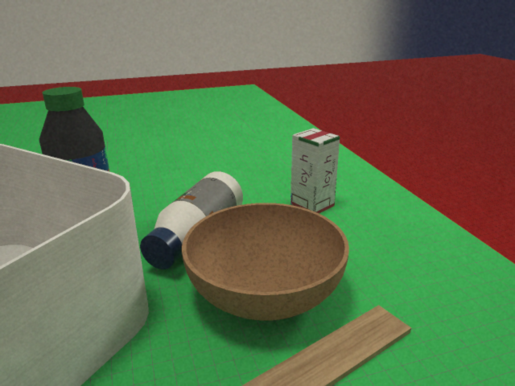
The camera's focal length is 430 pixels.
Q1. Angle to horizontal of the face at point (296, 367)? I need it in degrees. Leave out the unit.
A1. 0

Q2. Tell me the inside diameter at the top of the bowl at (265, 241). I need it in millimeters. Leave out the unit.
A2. 109

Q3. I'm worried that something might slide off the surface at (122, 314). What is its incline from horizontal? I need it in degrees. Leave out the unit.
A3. 90

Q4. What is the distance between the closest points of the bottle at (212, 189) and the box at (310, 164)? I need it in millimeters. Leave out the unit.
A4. 54

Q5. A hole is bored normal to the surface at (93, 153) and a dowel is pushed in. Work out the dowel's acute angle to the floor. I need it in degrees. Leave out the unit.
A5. 1

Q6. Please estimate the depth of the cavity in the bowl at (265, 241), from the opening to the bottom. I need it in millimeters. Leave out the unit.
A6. 41

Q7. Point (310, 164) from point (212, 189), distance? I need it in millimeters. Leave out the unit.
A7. 96

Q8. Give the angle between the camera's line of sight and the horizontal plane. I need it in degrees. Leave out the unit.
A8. 26

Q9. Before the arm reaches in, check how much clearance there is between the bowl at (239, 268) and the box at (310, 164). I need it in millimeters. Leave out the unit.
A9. 66

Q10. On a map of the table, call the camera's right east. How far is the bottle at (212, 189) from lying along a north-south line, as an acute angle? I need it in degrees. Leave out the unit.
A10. 23

